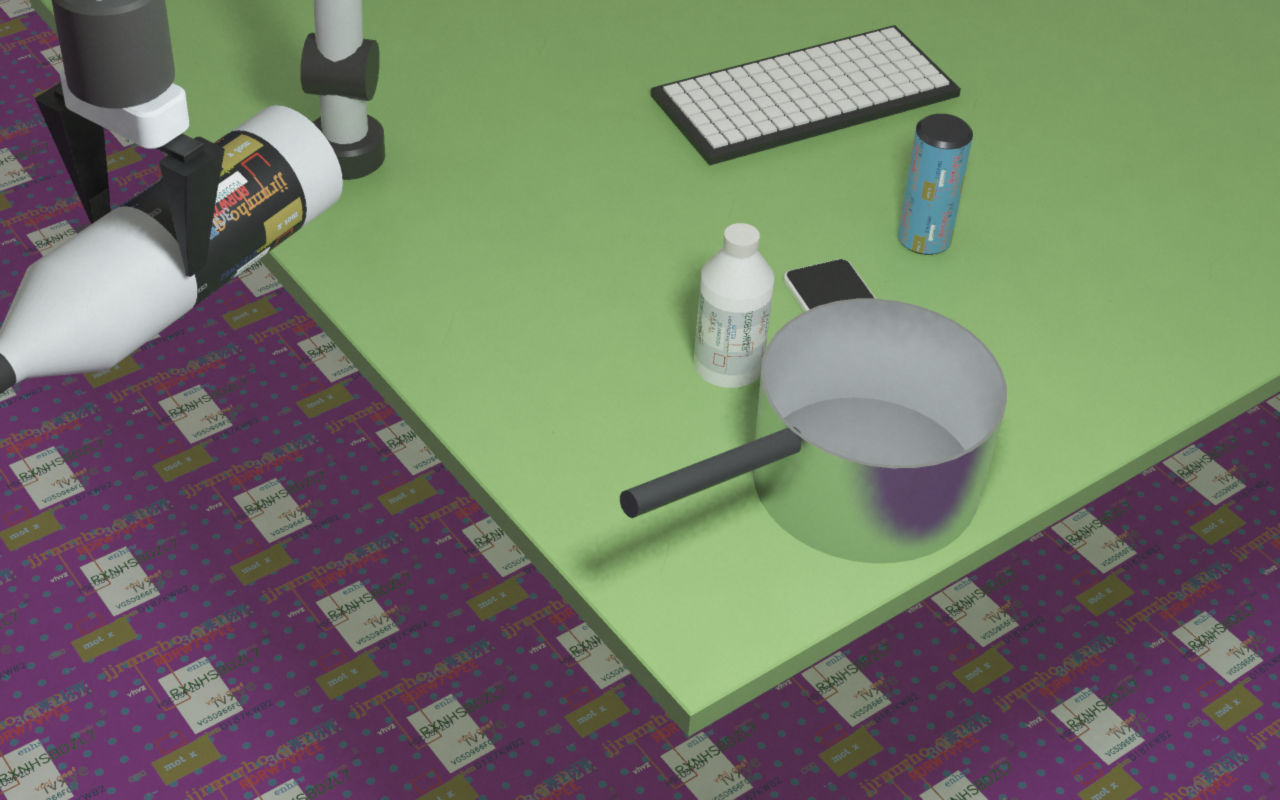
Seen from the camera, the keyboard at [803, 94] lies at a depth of 2.1 meters.
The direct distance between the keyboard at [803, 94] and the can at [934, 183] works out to 0.3 meters.
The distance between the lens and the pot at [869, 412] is 1.7 meters.
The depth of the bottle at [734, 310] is 1.7 meters.
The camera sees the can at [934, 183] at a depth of 1.8 meters.
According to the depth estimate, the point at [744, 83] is 2.1 meters from the camera.
